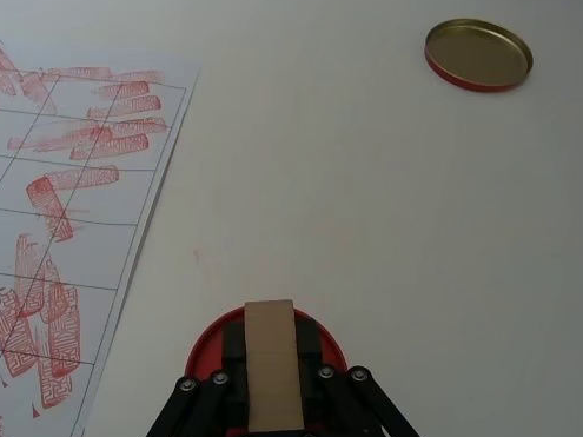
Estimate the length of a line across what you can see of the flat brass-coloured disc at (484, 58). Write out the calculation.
Real size ≈ 6.5 cm
Endpoints: (425, 39), (529, 73)
Size in the image = √((529 - 425)² + (73 - 39)²) = 109 px
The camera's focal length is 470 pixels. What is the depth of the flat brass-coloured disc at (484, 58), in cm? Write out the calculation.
Distance from the camera = focal length · real size / size in the image = 470 · 6.5 / 109 = 28.0 cm
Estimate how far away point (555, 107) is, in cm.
26.8
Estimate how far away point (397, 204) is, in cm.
23.0
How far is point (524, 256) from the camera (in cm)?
21.5
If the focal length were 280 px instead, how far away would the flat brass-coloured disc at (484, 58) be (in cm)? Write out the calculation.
Distance from the camera = focal length · real size / size in the image = 280 · 6.5 / 109 = 16.7 cm
